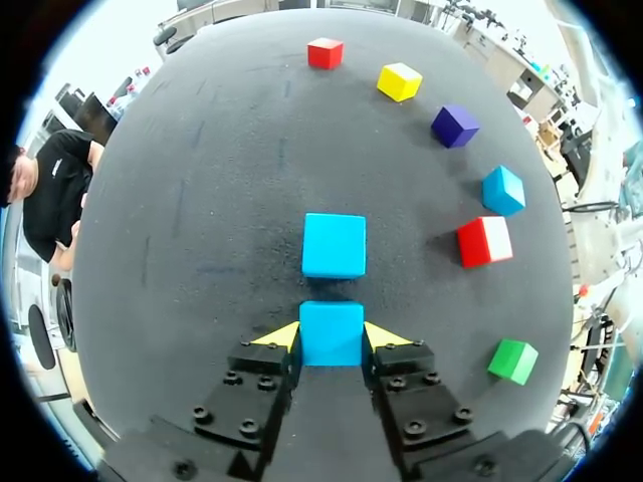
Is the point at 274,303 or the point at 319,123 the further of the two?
the point at 319,123

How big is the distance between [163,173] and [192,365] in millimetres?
164

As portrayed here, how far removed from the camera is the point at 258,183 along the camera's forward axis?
141 mm

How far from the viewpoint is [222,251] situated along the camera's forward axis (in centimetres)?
12.9

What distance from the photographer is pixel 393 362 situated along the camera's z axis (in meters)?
0.07

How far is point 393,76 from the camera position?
14.8 centimetres

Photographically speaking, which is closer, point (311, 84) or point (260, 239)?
point (260, 239)

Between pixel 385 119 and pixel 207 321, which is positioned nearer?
pixel 207 321

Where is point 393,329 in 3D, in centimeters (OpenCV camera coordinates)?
(4.0, 5.4, 12.3)

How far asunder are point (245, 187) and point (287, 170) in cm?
3.3

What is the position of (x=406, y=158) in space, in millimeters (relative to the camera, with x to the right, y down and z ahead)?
(61, -71, 153)

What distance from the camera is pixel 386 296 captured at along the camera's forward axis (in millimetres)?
128

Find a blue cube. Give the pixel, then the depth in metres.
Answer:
[332,323], 0.096 metres

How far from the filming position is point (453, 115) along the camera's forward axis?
133 millimetres

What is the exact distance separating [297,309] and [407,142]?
0.517 feet

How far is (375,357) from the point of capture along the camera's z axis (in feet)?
0.24

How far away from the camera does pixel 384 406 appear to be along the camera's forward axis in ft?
0.18

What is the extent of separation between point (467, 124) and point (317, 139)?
5.22 inches
